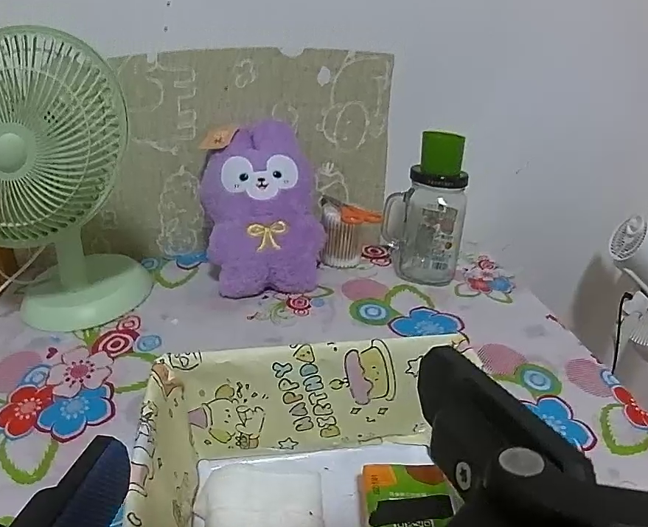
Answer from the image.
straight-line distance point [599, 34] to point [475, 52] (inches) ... 11
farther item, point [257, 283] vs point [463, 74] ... point [463, 74]
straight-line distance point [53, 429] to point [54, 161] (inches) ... 9
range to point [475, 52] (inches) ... 23
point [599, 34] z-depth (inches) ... 24
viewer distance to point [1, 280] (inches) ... 21
